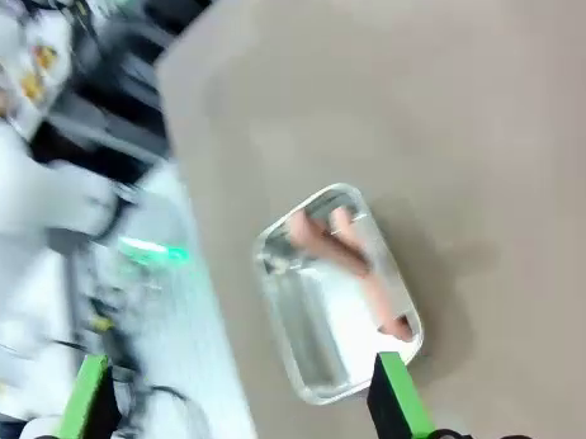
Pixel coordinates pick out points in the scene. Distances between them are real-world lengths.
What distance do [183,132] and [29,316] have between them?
2.791 feet

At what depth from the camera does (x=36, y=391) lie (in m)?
1.039

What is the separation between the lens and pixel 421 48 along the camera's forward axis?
488 millimetres

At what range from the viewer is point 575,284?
0.330 m

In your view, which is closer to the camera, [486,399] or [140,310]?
[486,399]

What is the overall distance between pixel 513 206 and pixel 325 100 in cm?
26.6

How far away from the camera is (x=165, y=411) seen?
2.557 ft

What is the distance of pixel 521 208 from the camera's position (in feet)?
1.236

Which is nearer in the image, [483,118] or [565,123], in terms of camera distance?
[565,123]

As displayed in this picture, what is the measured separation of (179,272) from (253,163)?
1.167 ft

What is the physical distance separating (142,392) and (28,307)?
0.604 m

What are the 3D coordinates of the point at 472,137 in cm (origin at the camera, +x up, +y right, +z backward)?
(8.1, 17.6, -42.4)

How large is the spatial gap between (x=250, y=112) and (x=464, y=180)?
0.328 meters

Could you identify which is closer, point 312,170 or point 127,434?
point 312,170

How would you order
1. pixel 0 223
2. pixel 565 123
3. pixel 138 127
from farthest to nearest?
pixel 138 127 > pixel 0 223 > pixel 565 123

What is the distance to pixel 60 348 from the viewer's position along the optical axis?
100.2 centimetres

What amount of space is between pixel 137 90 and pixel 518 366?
2054 mm

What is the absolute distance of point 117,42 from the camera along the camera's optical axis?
5.560 feet

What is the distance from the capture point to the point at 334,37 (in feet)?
1.882

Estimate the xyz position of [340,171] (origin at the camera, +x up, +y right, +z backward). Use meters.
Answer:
(0.053, 0.053, -0.510)

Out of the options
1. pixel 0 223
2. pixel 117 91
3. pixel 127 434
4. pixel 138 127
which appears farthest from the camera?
pixel 138 127

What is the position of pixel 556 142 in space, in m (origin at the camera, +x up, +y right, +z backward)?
(0.072, 0.241, -0.370)

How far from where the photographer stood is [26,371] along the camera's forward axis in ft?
3.627
